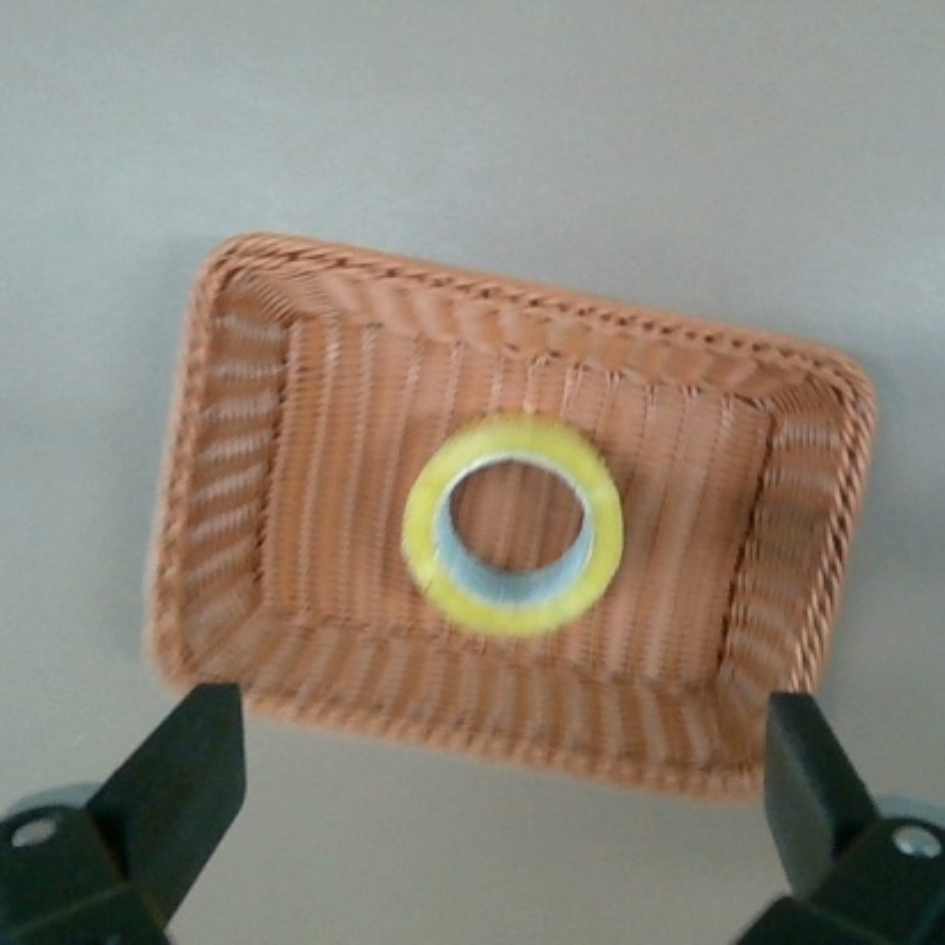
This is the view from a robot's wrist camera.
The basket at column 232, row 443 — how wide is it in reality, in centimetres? 24cm
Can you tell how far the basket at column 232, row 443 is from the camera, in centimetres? 47cm
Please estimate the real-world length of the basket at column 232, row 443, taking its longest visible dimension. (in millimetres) 346mm
